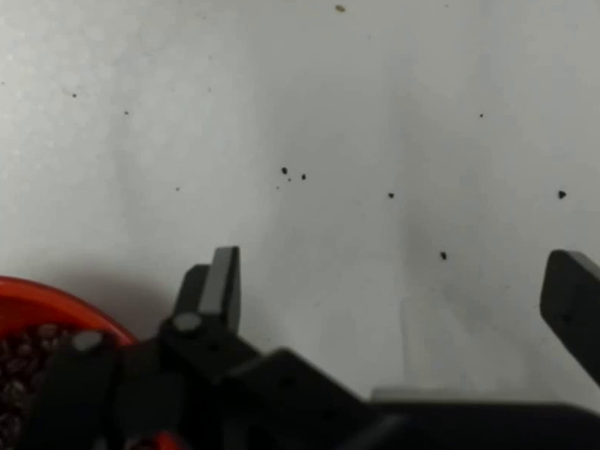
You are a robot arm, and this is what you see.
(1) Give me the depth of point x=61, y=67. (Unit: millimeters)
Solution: It's about 243 millimeters away.
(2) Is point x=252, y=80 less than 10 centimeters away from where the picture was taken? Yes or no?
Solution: no
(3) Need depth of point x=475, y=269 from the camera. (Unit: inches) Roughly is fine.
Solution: Close to 10 inches.
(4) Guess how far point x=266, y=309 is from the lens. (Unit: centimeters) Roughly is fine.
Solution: Roughly 25 centimeters.
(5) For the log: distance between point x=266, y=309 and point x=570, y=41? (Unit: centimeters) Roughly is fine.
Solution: Roughly 17 centimeters.
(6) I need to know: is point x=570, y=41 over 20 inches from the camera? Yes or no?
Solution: no
